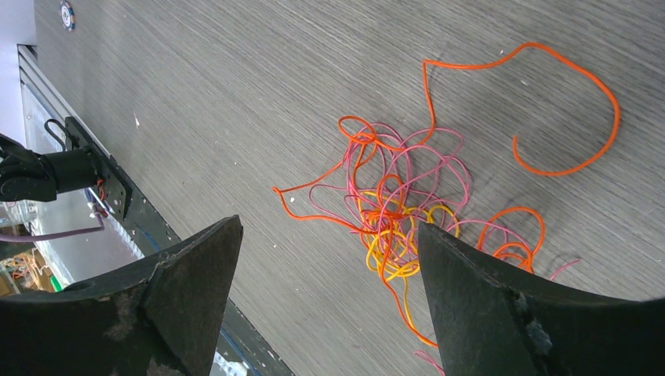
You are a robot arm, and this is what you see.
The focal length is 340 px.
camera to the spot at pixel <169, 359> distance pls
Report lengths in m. The camera is 0.087 meters from the spot at pixel <169, 359>.
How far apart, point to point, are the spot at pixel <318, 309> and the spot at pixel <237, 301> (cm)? The distance is about 13.6 centimeters.
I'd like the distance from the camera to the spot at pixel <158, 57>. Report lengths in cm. About 38.5 centimeters.
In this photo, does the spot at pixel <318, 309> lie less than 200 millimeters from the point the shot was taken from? no
